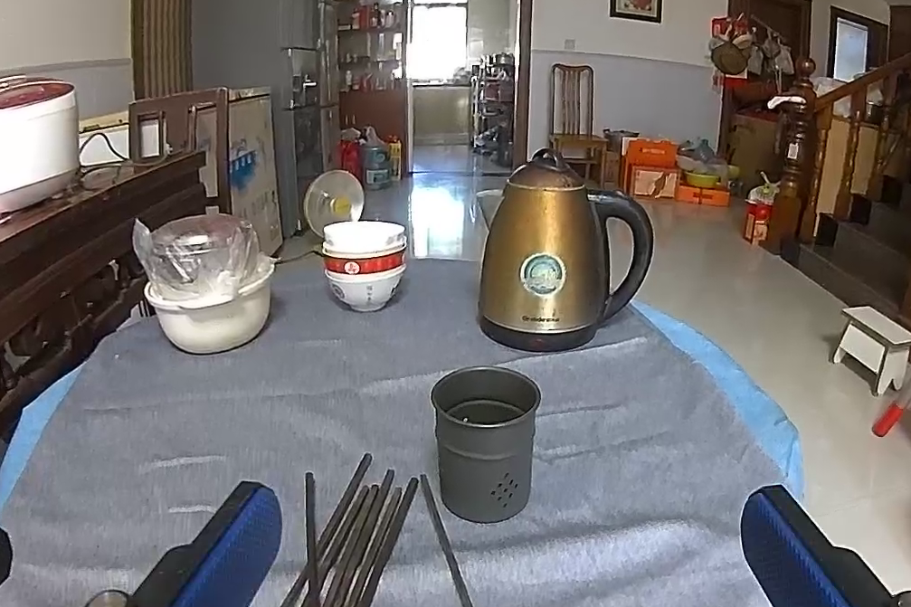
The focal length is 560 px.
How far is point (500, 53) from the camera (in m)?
4.479
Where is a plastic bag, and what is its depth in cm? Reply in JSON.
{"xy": [193, 259], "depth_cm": 56.4}
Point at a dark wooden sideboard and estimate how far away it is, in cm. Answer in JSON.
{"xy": [52, 262], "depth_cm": 56.3}
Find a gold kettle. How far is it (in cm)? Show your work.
Position in the image: (545, 295)
Edge pixels: (506, 345), (599, 191)
Size in the image = √((599 − 506)² + (345 − 191)²) = 180 px
Physical size ≈ 20.5 cm
Distance = focal length × physical size ÷ size in the image = 560 × 20.5 ÷ 180 = 63.8 cm
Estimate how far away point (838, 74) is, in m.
4.467
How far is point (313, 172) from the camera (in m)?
3.259
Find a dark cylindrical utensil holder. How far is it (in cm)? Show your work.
Position in the image: (485, 405)
Edge pixels: (437, 445), (533, 445)
Size in the image = 533 − 437 = 96 px
Physical size ≈ 6.6 cm
Distance = focal length × physical size ÷ size in the image = 560 × 6.6 ÷ 96 = 38.5 cm
